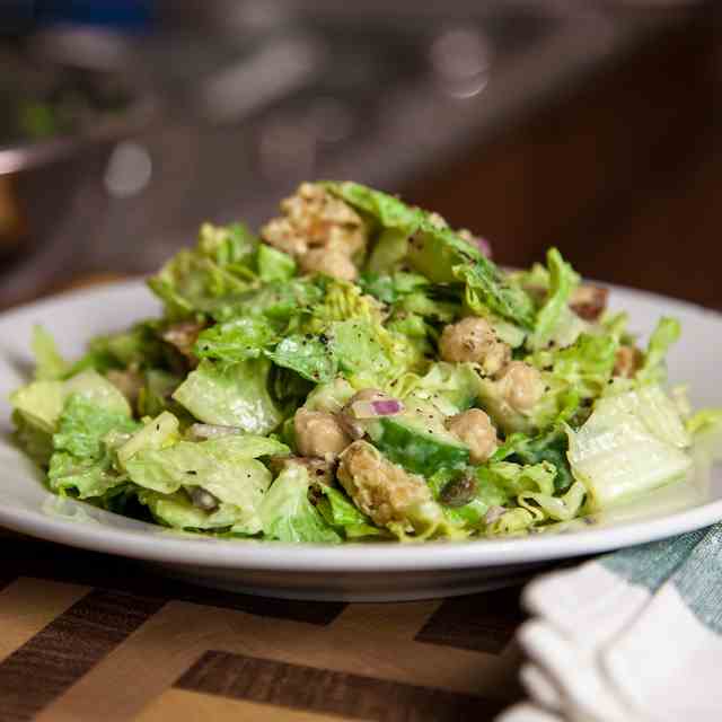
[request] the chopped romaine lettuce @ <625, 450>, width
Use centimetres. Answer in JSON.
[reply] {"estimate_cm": 3.5}
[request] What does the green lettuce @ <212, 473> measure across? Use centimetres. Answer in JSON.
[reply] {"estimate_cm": 2.5}
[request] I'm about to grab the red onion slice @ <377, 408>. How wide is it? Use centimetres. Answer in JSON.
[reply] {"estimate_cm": 0.5}
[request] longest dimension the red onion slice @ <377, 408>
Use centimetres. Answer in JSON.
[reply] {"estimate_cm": 1.5}
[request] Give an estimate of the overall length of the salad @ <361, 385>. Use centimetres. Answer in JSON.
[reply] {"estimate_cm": 21.4}
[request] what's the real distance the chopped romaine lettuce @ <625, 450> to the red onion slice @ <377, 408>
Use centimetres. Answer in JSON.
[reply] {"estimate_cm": 7.6}
